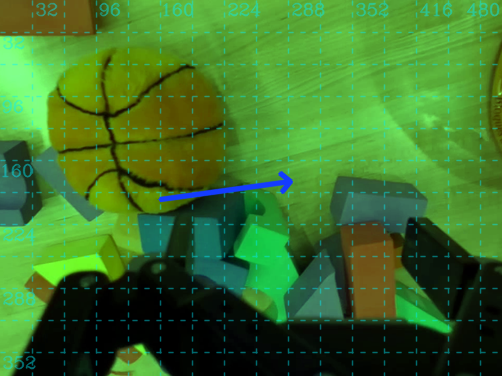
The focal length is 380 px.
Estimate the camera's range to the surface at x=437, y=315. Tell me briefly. 0.43 metres.
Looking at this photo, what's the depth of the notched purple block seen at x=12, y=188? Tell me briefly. 0.35 metres from the camera.
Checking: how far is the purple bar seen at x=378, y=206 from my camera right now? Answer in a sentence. It's about 0.36 metres away.
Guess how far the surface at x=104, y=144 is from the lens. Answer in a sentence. It's roughly 0.26 metres from the lens.
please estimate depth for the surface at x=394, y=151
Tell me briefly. Maybe 0.38 metres.
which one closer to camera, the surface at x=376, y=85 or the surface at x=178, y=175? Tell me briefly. Going with the surface at x=178, y=175.
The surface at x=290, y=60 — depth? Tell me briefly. Roughly 0.34 metres from the viewpoint.
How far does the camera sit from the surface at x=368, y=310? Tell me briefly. Depth: 0.36 metres.
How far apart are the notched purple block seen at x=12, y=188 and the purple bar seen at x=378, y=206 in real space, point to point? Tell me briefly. Straight line: 0.35 metres.
